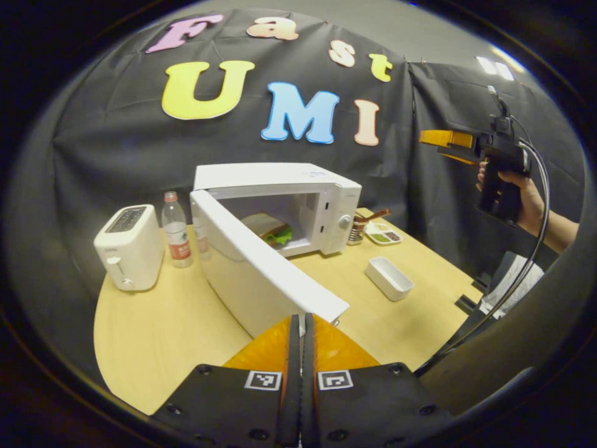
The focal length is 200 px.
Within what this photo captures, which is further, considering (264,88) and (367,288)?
(264,88)

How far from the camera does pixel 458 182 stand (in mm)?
856

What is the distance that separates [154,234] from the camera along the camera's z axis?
0.477 metres

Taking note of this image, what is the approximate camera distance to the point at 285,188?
1.532 ft

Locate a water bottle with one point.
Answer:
(175, 231)

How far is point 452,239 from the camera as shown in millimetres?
981

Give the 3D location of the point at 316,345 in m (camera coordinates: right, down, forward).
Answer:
(0.010, 0.077, 0.092)

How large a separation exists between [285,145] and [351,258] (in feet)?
1.882

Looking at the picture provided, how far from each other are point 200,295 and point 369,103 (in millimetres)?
1206

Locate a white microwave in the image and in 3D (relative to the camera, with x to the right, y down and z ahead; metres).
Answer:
[332,193], at (0.094, -0.098, 0.542)

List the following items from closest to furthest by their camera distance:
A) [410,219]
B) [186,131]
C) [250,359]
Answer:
[250,359] → [186,131] → [410,219]

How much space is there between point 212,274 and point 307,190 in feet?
1.053

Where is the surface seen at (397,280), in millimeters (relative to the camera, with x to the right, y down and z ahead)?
(291, 189, 511)

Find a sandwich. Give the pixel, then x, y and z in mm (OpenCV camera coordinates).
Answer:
[270, 228], at (-84, 16, 600)

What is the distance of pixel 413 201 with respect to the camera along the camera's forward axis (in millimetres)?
1122

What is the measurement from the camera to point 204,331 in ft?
1.090

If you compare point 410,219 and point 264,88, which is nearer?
point 264,88

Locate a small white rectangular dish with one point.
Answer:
(389, 277)

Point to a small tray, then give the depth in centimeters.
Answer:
(383, 233), 82.1 centimeters

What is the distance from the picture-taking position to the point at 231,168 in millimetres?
556

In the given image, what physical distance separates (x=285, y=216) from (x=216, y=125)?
0.465 meters

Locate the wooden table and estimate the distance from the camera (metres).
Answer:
(164, 330), 0.302 metres

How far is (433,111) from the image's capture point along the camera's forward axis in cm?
82.8
